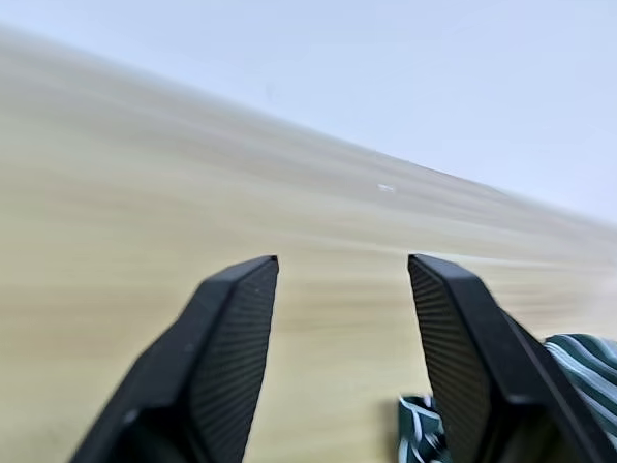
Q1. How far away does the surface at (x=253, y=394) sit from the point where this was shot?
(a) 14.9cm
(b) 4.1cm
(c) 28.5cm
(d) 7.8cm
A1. d

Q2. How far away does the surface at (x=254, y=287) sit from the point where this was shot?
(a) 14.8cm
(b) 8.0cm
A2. b

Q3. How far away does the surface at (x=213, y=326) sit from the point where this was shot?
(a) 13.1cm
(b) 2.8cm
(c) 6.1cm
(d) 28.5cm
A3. c

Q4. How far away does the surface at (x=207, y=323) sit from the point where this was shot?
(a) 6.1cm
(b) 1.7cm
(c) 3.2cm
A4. a

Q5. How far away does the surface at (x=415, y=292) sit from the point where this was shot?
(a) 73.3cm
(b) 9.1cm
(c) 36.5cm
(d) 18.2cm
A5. b

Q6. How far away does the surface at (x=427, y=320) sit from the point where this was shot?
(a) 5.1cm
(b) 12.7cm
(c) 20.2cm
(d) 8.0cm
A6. d

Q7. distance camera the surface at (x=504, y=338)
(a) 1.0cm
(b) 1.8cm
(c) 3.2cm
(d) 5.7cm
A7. d

